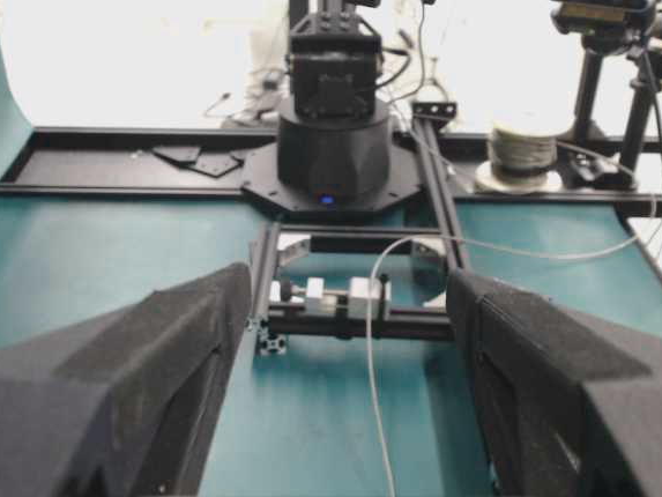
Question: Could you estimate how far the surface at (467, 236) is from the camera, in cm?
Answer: That's 75.4 cm.

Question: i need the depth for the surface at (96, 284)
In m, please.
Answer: Its depth is about 0.663 m.

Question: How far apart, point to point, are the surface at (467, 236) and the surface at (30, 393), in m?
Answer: 0.685 m or so.

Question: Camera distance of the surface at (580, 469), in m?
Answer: About 0.094 m.

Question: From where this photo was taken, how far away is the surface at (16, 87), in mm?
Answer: Roughly 1151 mm from the viewpoint.

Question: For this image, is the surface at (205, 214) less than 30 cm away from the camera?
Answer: No

